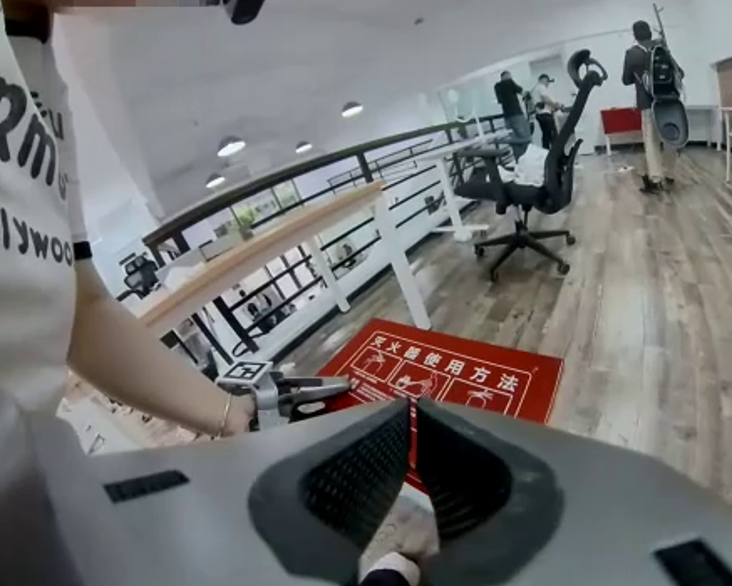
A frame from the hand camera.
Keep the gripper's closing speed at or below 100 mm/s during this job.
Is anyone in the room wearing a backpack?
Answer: Yes, one person is.
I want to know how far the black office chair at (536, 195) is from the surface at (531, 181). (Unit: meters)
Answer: 0.07
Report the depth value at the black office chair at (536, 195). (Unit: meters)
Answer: 0.97
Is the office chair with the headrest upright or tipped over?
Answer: Upright
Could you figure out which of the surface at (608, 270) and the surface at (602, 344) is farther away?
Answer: surface at (608, 270)
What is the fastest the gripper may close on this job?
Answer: 100 mm/s
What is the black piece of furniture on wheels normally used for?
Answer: Sitting
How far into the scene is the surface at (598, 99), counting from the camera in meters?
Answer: 2.43
